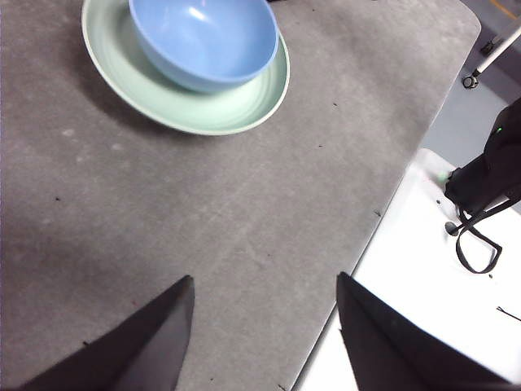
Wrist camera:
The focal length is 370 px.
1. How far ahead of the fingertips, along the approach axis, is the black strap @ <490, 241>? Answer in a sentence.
The black strap @ <490, 241> lies ahead of the gripper tips, along the gripper axis, by 31.3 centimetres.
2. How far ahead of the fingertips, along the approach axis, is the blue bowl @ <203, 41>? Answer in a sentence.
The blue bowl @ <203, 41> lies ahead of the gripper tips, along the gripper axis, by 35.4 centimetres.
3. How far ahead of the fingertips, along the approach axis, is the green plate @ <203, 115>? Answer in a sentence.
The green plate @ <203, 115> lies ahead of the gripper tips, along the gripper axis, by 30.3 centimetres.
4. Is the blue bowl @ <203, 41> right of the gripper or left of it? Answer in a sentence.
The lateral correction needed for the blue bowl @ <203, 41> is to the left.
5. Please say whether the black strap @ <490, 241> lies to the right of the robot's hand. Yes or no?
Yes
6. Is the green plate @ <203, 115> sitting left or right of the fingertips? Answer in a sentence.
For alignment with the green plate @ <203, 115>, the direction of travel is left.
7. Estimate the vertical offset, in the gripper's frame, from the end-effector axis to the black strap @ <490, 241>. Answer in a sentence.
For the arm to point straight at the black strap @ <490, 241>, its up/down shift in the gripper's own frame is 14.6 centimetres down.
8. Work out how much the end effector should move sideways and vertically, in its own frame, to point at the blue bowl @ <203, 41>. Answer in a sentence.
Aligning the claw with the blue bowl @ <203, 41> in gripper coordinates takes 7.3 centimetres left and 8.8 centimetres up.
